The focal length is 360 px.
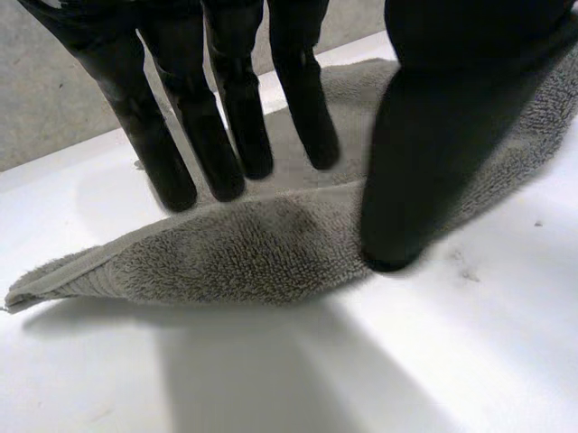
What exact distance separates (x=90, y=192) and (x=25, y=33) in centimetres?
33.6

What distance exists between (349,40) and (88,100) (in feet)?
1.924

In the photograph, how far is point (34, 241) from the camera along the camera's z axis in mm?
381

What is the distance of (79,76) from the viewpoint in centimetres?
62.2

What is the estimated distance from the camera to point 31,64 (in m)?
0.584

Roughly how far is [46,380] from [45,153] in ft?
1.756

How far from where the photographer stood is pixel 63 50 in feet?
1.961

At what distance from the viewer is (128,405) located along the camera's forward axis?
226 mm

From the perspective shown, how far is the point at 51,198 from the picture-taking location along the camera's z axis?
45.0cm

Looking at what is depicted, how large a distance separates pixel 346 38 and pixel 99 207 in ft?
2.263

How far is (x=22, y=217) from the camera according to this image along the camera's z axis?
1.383 feet

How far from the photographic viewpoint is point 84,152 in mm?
600

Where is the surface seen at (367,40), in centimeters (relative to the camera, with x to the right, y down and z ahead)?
(18.2, -42.3, 82.9)

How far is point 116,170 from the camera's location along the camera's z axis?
0.490 meters

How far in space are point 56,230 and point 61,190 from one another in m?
0.097

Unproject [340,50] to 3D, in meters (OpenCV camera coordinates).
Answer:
(0.116, -0.386, 0.802)

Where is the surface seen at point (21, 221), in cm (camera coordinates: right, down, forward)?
(-31.8, 0.2, 41.6)
